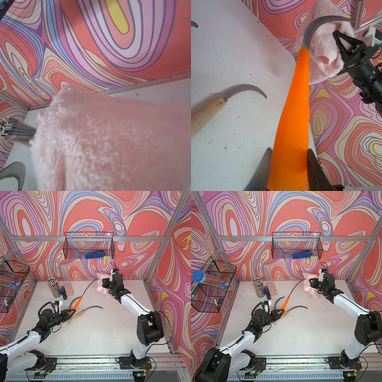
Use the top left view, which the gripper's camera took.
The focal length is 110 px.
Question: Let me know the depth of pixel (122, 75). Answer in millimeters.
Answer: 413 millimeters

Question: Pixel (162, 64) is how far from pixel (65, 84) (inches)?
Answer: 14.6 inches

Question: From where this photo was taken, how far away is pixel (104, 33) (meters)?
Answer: 0.306 meters

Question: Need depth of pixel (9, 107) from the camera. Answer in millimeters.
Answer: 639 millimeters

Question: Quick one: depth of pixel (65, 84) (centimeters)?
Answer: 48.9 centimeters

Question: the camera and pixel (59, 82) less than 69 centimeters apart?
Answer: Yes

